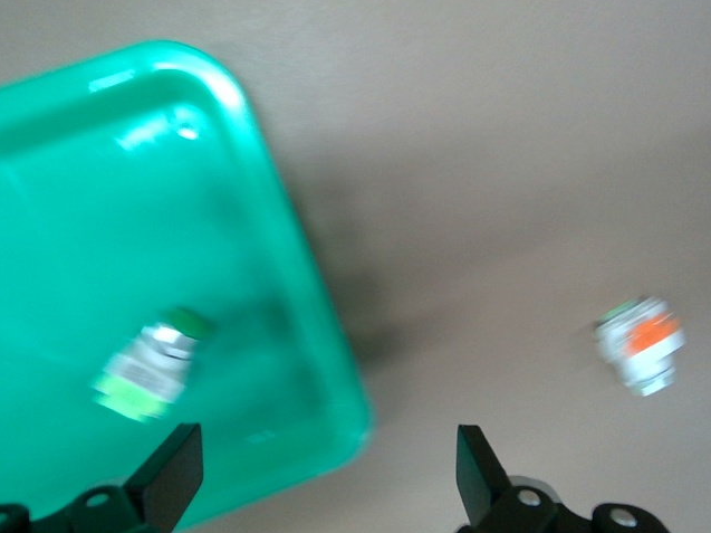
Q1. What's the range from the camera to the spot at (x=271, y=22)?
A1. 22.4 cm

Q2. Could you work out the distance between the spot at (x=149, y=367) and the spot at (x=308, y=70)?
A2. 18.7 cm

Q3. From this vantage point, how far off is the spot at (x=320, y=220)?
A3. 26.3 cm

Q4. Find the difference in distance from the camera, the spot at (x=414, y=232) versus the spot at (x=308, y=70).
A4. 4.0 cm

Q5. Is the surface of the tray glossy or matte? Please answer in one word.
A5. Glossy

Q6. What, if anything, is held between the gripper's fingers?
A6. The gripper is not holding anything between its fingers.

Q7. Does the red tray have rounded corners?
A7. The tray is green, with a rounded corner.

